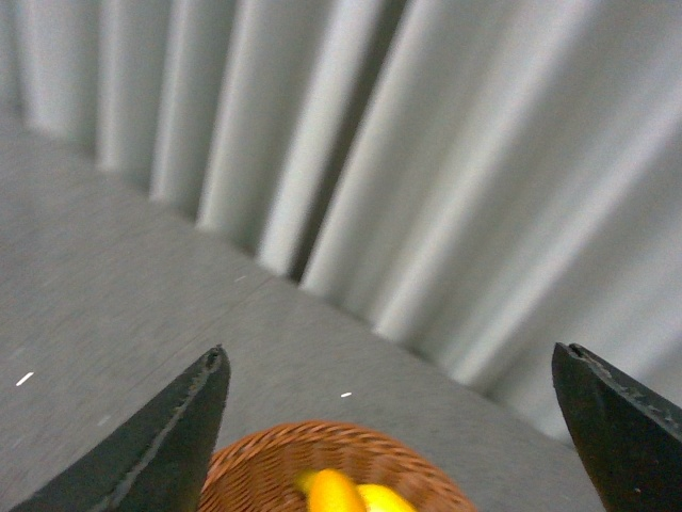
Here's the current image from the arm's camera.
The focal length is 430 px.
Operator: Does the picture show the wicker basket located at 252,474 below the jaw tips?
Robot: yes
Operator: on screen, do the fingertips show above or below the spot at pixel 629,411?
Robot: above
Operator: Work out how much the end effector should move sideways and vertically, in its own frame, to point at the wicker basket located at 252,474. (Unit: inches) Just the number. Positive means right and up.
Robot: [-2.9, -8.6]
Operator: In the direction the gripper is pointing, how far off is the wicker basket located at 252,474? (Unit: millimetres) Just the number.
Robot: 112
